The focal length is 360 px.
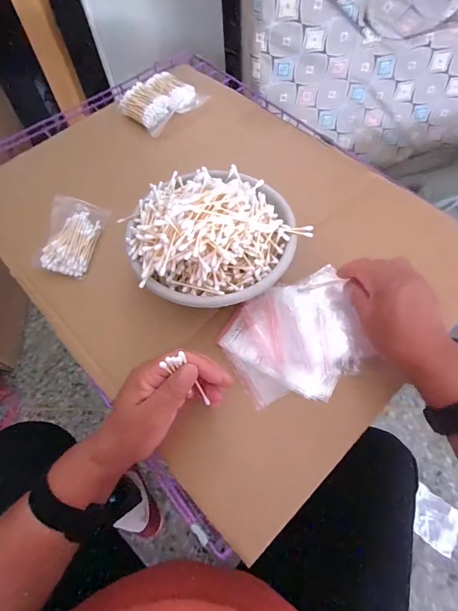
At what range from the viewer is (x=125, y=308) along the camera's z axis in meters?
0.434

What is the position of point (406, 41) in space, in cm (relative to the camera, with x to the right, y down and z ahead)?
(32.4, -48.2, 66.8)

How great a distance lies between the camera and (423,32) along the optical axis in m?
0.658

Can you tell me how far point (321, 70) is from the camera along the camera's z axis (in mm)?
701

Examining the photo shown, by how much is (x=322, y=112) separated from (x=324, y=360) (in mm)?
612

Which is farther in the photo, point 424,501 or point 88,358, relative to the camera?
point 424,501

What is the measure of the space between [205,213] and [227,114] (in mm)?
340

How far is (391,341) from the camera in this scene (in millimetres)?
339

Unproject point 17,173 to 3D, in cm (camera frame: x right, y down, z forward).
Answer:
(-35.1, -21.9, 59.5)

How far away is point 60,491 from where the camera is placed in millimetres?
308

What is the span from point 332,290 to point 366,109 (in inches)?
21.28

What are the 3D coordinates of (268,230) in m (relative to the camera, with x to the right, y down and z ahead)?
(0.042, -0.080, 0.385)

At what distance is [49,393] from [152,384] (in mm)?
816

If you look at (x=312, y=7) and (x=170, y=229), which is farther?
(x=312, y=7)

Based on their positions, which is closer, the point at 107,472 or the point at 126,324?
the point at 107,472

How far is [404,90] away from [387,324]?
24.93 inches

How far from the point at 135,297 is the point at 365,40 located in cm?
62.9

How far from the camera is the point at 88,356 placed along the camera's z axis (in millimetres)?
414

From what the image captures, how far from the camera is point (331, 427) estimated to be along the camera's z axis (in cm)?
36.3

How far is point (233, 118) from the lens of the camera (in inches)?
23.82

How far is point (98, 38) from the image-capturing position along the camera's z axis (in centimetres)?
89.1

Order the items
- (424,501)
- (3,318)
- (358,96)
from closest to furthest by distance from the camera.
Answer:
(358,96)
(424,501)
(3,318)

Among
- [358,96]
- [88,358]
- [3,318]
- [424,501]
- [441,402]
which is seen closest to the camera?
[441,402]
